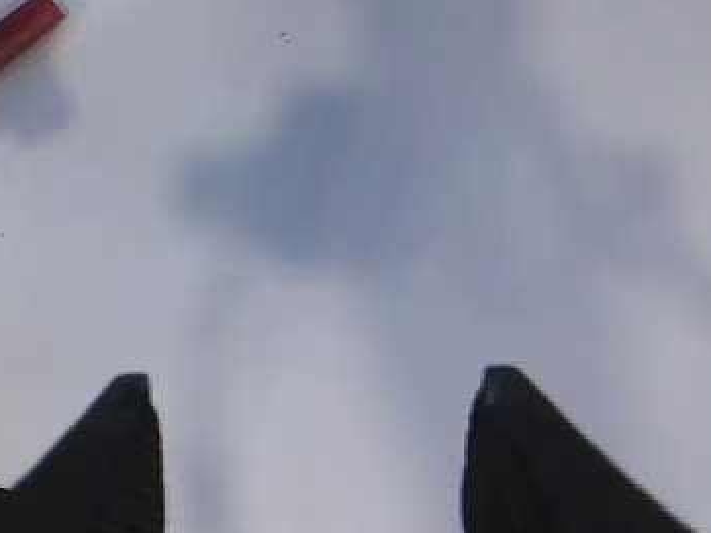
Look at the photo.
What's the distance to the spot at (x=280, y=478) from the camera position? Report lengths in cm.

34.0 centimetres

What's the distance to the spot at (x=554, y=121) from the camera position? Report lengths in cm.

35.0 centimetres

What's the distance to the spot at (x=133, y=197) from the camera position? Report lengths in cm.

34.7 centimetres

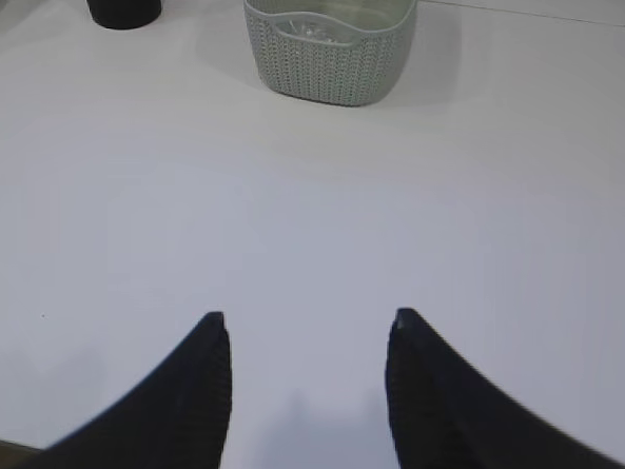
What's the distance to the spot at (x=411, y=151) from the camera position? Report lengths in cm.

46.5 centimetres

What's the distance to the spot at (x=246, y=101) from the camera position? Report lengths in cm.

50.0 centimetres

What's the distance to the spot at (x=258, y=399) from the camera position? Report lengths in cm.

32.5 centimetres

